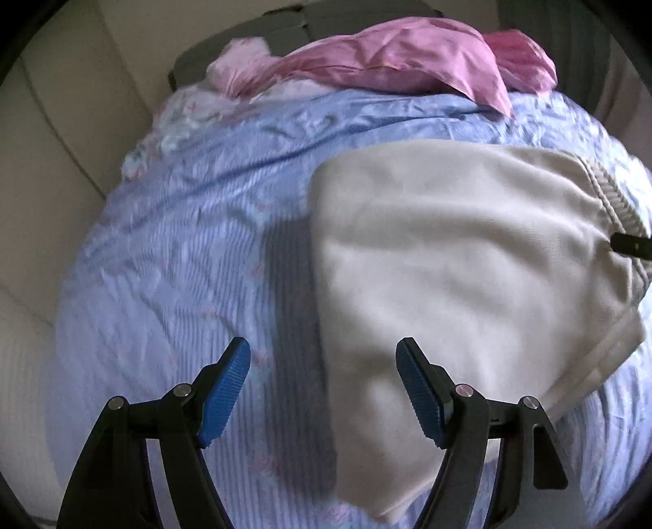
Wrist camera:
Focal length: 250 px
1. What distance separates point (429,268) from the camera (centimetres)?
15.1
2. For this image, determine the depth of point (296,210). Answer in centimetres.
26.6
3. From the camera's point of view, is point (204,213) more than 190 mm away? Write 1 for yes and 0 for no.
1
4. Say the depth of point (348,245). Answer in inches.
6.8
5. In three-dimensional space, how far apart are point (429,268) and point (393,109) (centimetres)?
31.5
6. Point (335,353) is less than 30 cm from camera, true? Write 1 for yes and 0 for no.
1
